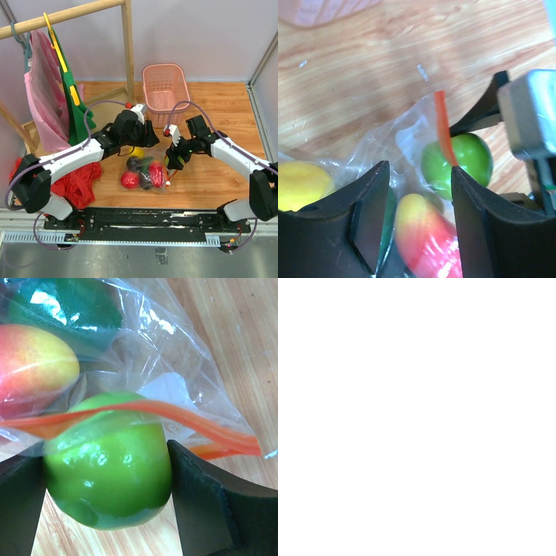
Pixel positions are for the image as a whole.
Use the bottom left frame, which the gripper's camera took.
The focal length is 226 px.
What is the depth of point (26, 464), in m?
0.104
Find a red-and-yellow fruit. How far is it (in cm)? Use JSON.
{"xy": [5, 365], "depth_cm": 12.5}
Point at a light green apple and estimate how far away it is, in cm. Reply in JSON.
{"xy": [109, 475], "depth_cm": 10.1}
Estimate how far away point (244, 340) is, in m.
0.184
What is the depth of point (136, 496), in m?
0.103
